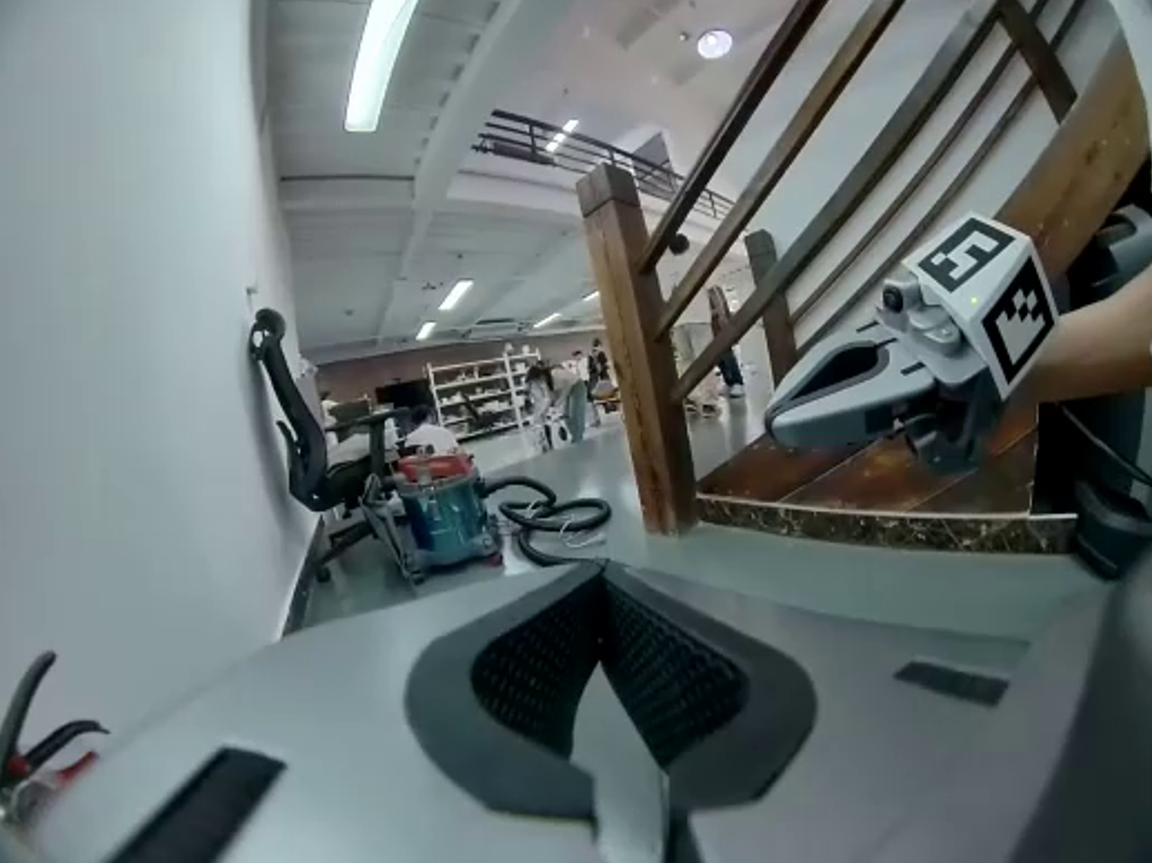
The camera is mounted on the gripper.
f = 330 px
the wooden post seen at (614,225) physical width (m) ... 0.203
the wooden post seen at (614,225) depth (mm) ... 1023
